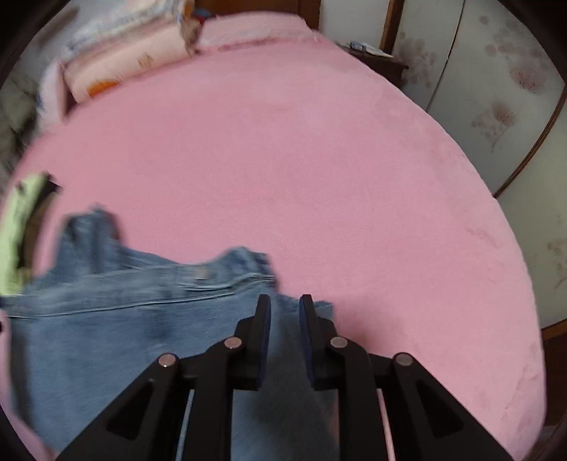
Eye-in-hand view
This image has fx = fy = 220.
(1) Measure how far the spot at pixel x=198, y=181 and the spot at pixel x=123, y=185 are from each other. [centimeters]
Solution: Somewhere around 14.7 centimeters.
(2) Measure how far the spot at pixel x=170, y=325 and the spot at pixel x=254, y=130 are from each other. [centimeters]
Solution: Somewhere around 32.2 centimeters.
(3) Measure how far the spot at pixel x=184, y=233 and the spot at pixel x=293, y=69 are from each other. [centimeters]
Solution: Somewhere around 61.2 centimeters.
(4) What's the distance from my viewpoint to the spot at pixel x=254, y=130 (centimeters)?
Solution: About 33.7 centimeters.
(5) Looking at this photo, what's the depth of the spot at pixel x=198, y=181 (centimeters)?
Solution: About 27.8 centimeters from the camera.
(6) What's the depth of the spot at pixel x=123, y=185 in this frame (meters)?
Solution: That's 0.278 meters.
